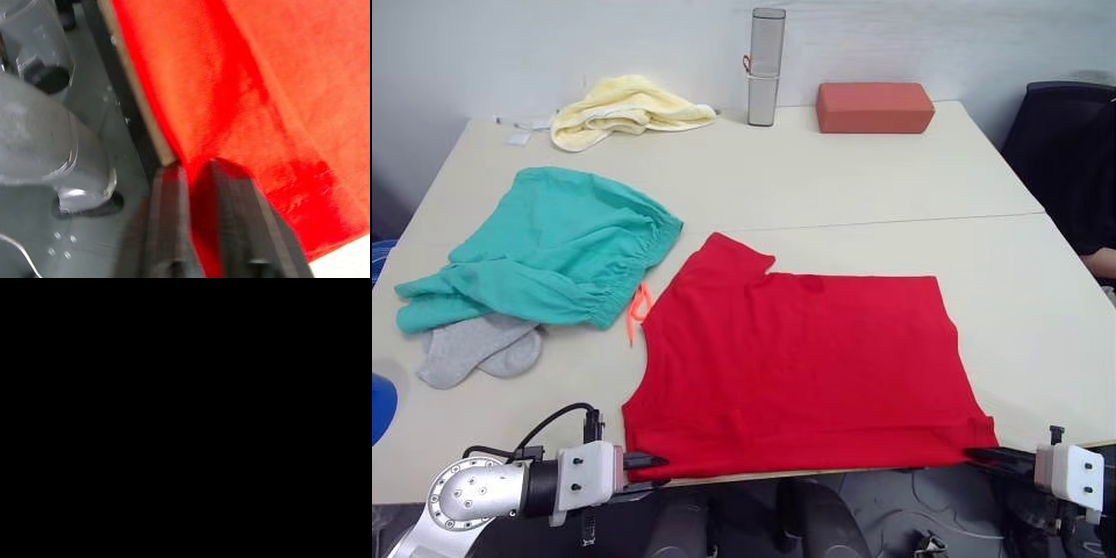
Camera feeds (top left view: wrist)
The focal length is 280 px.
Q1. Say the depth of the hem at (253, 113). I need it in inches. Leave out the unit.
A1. 4.1

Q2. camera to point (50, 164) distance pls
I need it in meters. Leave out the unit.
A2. 0.316

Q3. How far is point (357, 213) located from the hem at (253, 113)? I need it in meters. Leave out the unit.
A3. 0.053

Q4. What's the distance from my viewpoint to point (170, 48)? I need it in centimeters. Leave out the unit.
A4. 10.9

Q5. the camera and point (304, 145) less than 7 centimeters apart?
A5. nope

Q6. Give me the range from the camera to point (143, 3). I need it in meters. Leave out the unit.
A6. 0.113

